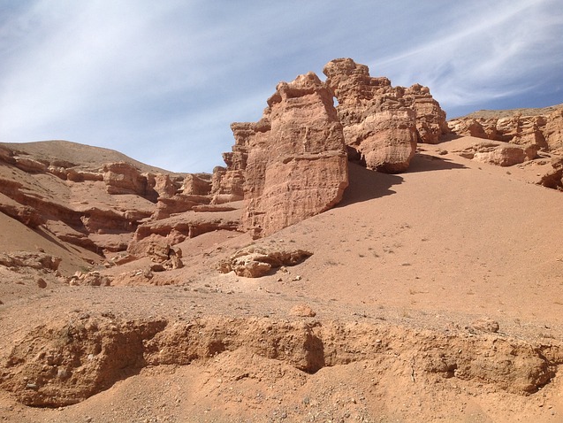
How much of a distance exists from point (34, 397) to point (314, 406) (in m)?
3.95

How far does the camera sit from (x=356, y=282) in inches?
485

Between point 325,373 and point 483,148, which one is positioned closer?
point 325,373

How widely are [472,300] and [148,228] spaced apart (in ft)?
82.4

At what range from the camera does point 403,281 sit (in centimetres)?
1190

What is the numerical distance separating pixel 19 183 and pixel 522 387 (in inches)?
1615

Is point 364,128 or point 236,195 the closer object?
point 364,128

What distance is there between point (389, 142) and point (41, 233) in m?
25.4

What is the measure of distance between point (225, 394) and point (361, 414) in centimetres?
190

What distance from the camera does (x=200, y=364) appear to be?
6341mm

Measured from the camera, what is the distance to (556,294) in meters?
10.2

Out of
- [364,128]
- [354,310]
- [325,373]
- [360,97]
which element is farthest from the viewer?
[360,97]

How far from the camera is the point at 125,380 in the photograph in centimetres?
616

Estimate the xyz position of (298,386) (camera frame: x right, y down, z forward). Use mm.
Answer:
(243, 2515, 6000)

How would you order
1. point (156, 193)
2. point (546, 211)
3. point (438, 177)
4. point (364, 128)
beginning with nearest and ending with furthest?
point (546, 211) < point (438, 177) < point (364, 128) < point (156, 193)

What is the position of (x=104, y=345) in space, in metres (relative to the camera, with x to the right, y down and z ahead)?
(-2.64, 2.00, 6.22)

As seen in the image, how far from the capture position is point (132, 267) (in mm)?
21322

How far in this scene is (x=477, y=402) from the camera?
5.70 metres

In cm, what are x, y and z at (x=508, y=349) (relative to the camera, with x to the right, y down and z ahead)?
(327, 199, 599)

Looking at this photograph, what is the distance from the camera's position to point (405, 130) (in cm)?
2340

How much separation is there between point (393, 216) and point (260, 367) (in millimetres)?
11897

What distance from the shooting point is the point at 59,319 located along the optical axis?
648 centimetres

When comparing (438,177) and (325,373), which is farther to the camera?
(438,177)
